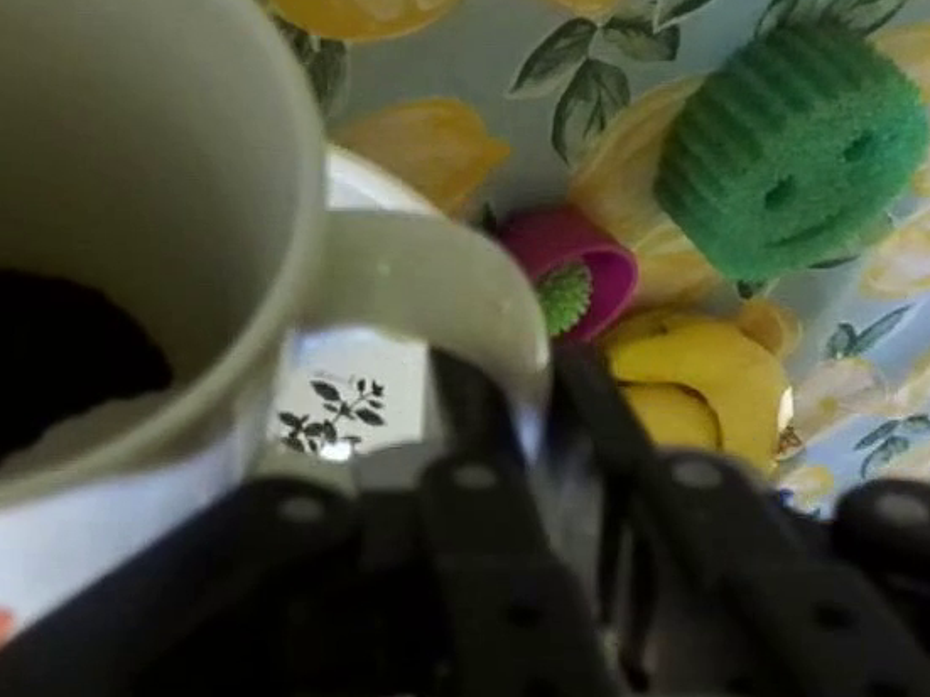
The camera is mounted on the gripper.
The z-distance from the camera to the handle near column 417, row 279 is 15.8 centimetres.
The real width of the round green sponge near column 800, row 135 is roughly 9.0 centimetres.
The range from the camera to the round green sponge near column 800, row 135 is 41.8 centimetres.
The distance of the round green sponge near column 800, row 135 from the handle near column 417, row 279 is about 30.6 centimetres.
